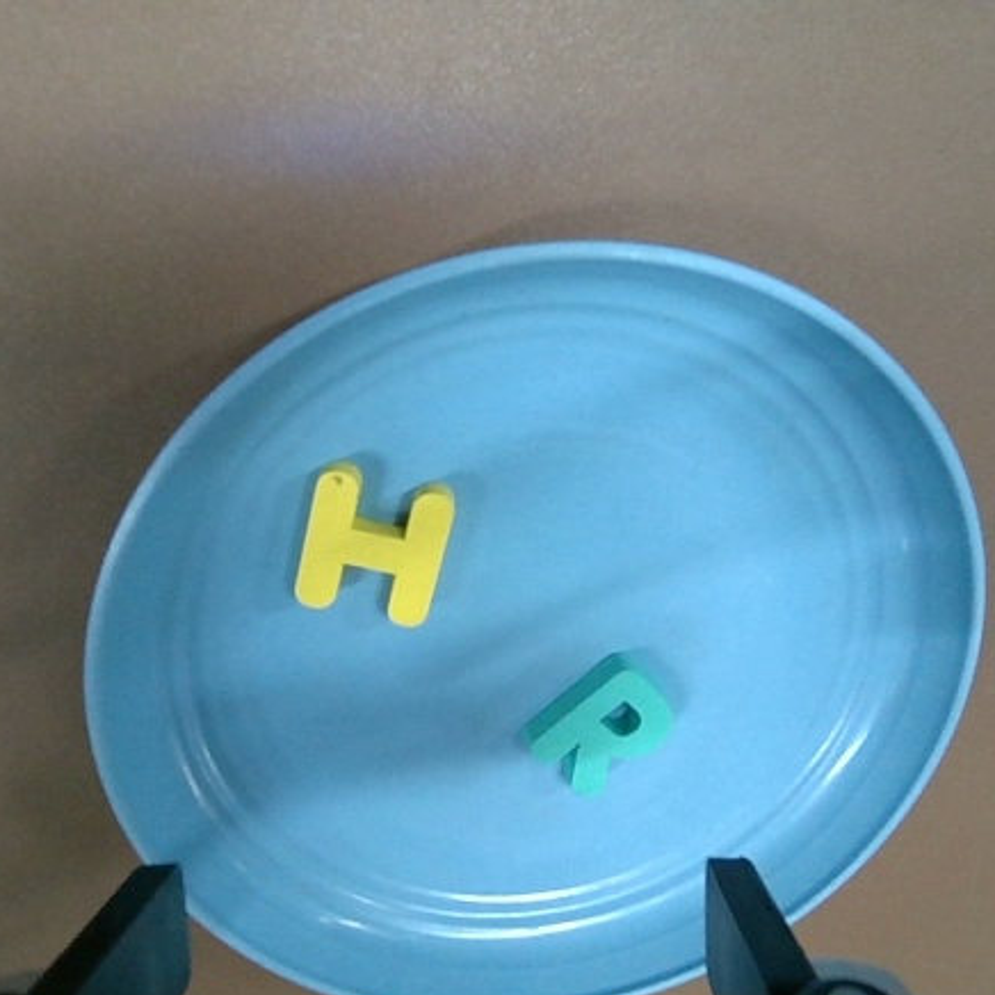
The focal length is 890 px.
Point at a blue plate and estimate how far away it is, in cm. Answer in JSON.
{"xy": [777, 457], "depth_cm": 19.8}
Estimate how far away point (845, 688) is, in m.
0.222
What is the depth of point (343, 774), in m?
0.217
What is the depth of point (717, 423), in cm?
19.2
